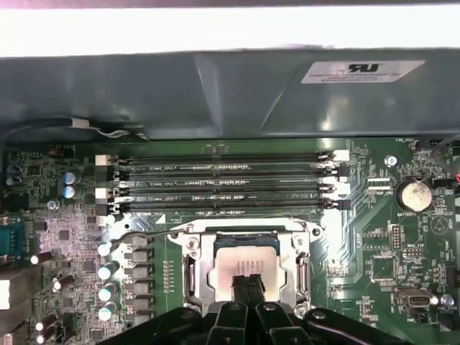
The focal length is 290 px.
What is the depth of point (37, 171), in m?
0.192
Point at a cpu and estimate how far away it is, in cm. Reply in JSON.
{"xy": [231, 260], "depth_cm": 18.3}
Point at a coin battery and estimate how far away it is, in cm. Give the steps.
Location: (414, 195)
Opposite edges: (410, 211), (417, 178)
Span in the image = sqrt((417 - 410)^2 + (211 - 178)^2) = 34 px
True span: about 2.2 cm
Distance = focal length * true span / span in the image = 290 * 2.2 / 34 = 18.8 cm
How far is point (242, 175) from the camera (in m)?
0.191
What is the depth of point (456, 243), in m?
0.192
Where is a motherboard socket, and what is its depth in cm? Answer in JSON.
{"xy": [192, 272], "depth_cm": 18.6}
